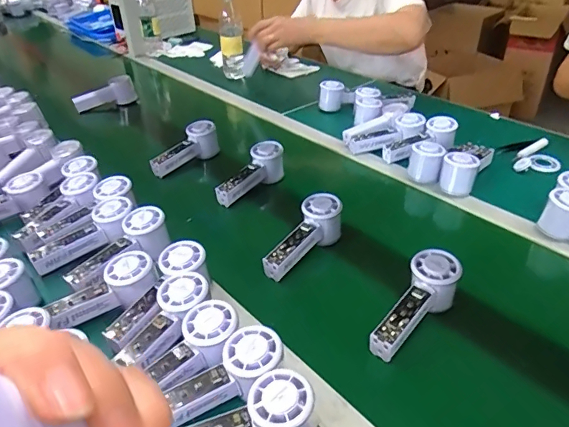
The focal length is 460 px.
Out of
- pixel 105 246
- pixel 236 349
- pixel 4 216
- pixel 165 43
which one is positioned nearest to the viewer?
pixel 236 349

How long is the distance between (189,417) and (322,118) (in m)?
0.845

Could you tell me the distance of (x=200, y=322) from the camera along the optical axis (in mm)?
477

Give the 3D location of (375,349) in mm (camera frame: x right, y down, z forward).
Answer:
(99, 149, 505)

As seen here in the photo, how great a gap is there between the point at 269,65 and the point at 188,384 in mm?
1101

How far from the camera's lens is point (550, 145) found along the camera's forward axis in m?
0.921

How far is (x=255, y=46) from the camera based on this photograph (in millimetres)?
1137

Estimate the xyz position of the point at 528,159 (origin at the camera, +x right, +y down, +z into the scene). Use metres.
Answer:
(0.459, -0.102, 0.863)

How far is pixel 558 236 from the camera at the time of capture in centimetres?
67.8

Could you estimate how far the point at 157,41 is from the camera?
1554mm

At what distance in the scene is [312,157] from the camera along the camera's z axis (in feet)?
4.542

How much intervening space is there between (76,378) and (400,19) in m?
1.077

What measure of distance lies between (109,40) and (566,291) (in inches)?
63.56

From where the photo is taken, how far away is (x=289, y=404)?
39.7 cm

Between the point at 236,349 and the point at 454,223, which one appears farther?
the point at 454,223

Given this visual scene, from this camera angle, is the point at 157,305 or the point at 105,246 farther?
the point at 105,246

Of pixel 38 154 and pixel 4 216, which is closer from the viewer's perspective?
pixel 4 216

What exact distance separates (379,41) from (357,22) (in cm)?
6.8

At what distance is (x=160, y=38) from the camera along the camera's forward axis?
157.1 cm

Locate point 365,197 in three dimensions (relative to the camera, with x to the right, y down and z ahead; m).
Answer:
(0.249, -0.051, 1.407)

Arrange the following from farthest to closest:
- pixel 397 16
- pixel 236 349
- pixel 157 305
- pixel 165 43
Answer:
pixel 165 43 > pixel 397 16 > pixel 157 305 > pixel 236 349

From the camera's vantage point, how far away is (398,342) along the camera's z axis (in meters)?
0.501

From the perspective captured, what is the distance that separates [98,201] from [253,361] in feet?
1.312
